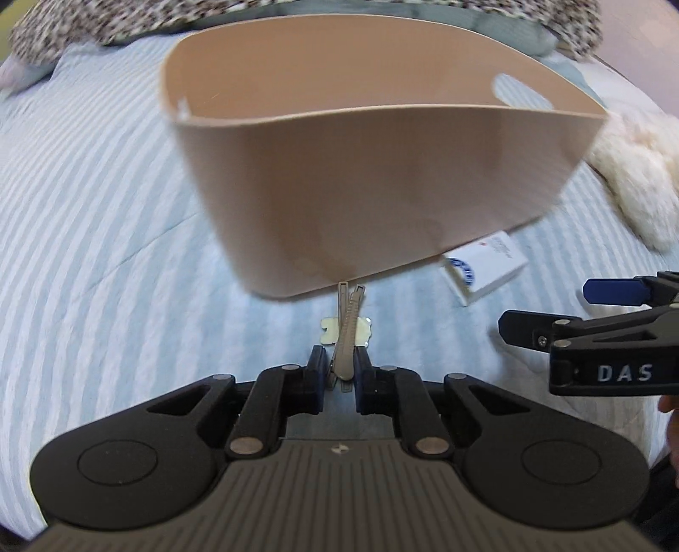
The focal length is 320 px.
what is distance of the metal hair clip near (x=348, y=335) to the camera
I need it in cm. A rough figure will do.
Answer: 16 centimetres
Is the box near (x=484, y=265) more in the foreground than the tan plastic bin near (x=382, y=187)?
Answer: No
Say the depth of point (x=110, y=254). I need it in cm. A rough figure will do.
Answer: 18 centimetres
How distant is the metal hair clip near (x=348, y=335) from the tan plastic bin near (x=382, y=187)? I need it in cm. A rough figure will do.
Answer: 8 centimetres
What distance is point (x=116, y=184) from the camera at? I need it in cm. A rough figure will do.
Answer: 21 centimetres
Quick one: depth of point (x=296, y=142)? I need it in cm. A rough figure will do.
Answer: 9 centimetres
